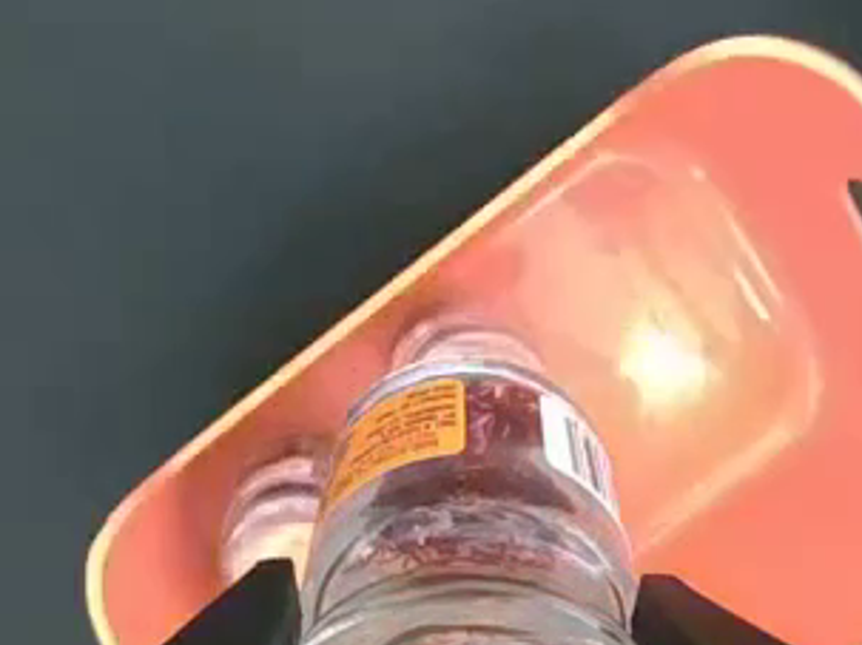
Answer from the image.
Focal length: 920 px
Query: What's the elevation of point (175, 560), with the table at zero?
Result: 4.4 cm.
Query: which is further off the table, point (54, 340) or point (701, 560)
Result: Point (701, 560).
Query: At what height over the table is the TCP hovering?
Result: 16.7 cm.
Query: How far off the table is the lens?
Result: 26.3 cm.
